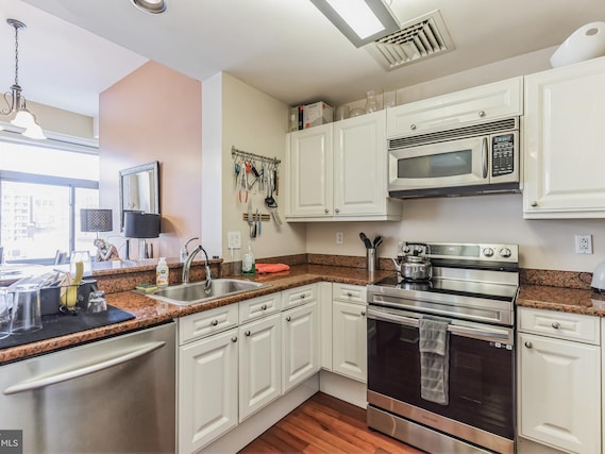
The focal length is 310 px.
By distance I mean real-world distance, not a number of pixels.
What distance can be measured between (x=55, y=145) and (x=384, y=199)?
14.4 feet

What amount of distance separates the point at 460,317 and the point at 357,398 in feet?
3.37

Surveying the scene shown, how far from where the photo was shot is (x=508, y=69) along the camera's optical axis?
2.13 meters

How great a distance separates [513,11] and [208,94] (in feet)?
6.26

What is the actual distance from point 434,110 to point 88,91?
379 cm

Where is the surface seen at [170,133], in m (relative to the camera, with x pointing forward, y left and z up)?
(2.88, 1.25, 0.88)

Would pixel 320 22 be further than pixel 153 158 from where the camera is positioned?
No

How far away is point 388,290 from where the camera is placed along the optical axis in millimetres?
1891

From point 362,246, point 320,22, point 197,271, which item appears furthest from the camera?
point 362,246

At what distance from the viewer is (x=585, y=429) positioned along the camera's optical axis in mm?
1470

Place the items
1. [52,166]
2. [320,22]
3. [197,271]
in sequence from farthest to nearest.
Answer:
[52,166] → [197,271] → [320,22]

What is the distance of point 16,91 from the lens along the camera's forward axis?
8.30ft

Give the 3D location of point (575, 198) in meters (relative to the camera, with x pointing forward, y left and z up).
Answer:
(1.70, -1.43, 0.15)

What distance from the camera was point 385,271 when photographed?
2.54 metres

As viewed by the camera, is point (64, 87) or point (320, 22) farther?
point (64, 87)

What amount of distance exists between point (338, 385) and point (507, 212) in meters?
1.69

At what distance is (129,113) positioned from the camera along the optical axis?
3.33m

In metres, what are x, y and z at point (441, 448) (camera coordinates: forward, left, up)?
(1.72, -0.75, -1.20)

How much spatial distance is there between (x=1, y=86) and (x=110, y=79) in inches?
49.3

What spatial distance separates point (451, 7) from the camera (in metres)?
1.62

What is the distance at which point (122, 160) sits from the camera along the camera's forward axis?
347 cm

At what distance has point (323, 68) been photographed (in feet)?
7.18

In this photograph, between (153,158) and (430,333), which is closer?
(430,333)
